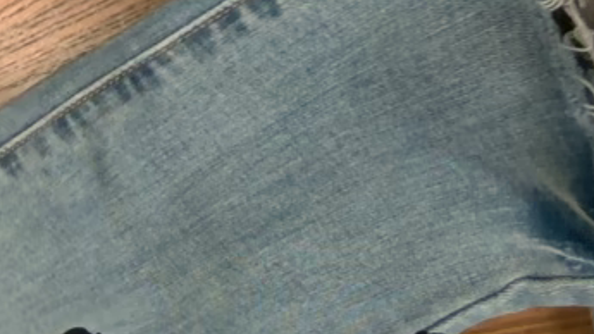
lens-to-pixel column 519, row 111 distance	161 mm.
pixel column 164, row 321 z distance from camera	211 mm.
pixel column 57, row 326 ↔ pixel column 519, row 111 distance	190 mm.
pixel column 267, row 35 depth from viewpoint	167 mm.
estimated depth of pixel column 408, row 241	183 mm.
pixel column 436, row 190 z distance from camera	175 mm.
